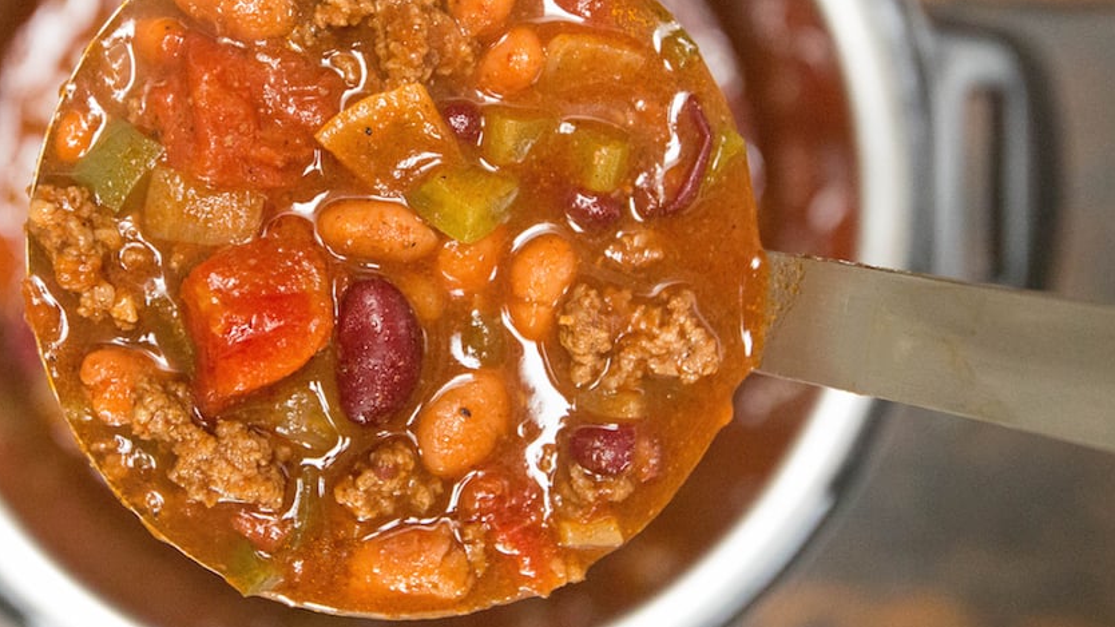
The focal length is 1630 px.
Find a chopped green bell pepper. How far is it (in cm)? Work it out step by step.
Location: (464, 201)
Endpoints: (407, 202), (516, 198)
Size in the image = √((516 − 407)² + (202 − 198)²) = 109 px
Physical size ≈ 1.3 cm
Distance = focal length × physical size ÷ size in the image = 1630 × 1.3 ÷ 109 = 19.4 cm
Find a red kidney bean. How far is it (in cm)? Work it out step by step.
Location: (376, 350)
Endpoints: (376, 278), (376, 424)
Size in the image = 424 − 278 = 146 px
Physical size ≈ 1.8 cm
Distance = focal length × physical size ÷ size in the image = 1630 × 1.8 ÷ 146 = 20.1 cm
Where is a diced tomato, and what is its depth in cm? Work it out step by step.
Location: (256, 312)
Endpoints: (202, 407), (308, 226)
Size in the image = √((308 − 202)² + (407 − 226)²) = 210 px
Physical size ≈ 2.5 cm
Distance = focal length × physical size ÷ size in the image = 1630 × 2.5 ÷ 210 = 19.4 cm
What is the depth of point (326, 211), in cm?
20.1
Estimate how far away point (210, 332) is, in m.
0.195
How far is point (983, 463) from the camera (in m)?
0.287
